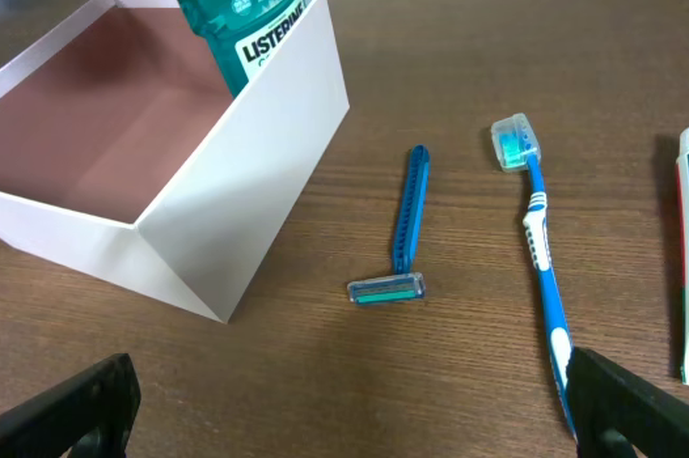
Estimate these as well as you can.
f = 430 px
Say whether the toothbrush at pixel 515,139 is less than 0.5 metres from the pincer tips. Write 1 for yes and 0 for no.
1

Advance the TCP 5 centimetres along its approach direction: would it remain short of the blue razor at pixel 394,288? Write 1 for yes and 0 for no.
1

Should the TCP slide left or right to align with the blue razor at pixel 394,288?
right

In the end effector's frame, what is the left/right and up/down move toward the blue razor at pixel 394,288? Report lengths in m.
0.027 metres right; 0.051 metres down

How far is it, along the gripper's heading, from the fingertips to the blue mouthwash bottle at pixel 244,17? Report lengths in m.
about 0.177 metres

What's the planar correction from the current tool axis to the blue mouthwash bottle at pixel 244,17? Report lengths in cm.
5.2 centimetres left; 7.6 centimetres up

